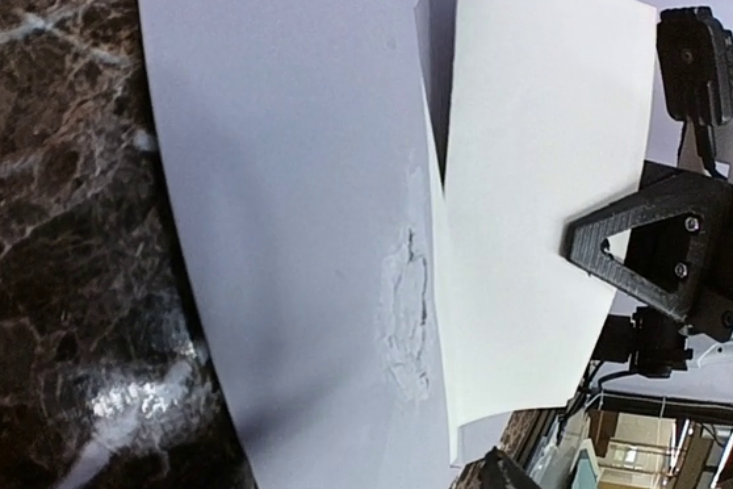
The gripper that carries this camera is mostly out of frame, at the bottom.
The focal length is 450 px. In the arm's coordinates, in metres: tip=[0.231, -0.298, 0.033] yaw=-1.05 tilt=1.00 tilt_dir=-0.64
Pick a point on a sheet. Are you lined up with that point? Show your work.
Sheet: pixel (555, 51)
Going straight down, the gripper lands at: (295, 447)
Error right in the image: about 0.084 m
Error up in the image: about 0.112 m
Image right, in the arm's axes = (cos(yaw), sin(yaw)) = (cos(-1.05), sin(-1.05)) = (0.498, -0.867)
Image up, in the arm's axes = (-sin(yaw), cos(yaw)) = (0.867, 0.498)
Move = error right * image right + error up * image up = 0.084 * (0.498, -0.867) + 0.112 * (0.867, 0.498) = (0.139, -0.017) m
Goal = tip + move = (0.231, -0.298) + (0.139, -0.017) = (0.370, -0.315) m
Length of the move = sqrt(0.139^2 + (-0.017)^2) = 0.140 m
Lined up (within 0.02 m)? 0.140 >= 0.02, so no
